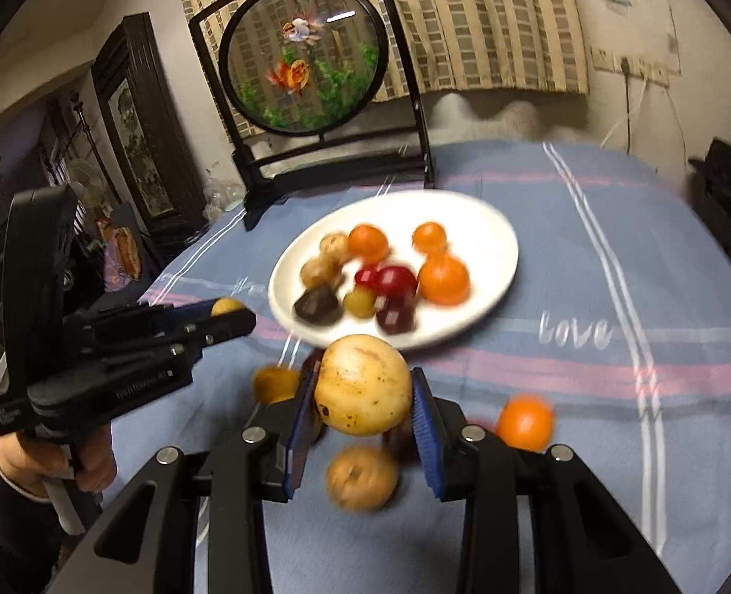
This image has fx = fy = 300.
Need depth of the spot at (287,388) from the camera.
Answer: Roughly 21.7 cm.
The spot at (227,149) and the spot at (287,388): distance?
Answer: Roughly 149.1 cm.
The spot at (453,208) or the spot at (369,527): which one is nearer the camera?
Answer: The spot at (369,527).
I'd like to know the distance between the spot at (369,527) and the spot at (293,322).
Answer: Roughly 17.7 cm.
how far away is the spot at (227,149) from the camera in this shot
Answer: Roughly 129.0 cm.
Tell me how far it is between the spot at (453,208) and the spot at (233,186).
Answer: Roughly 142.5 cm.
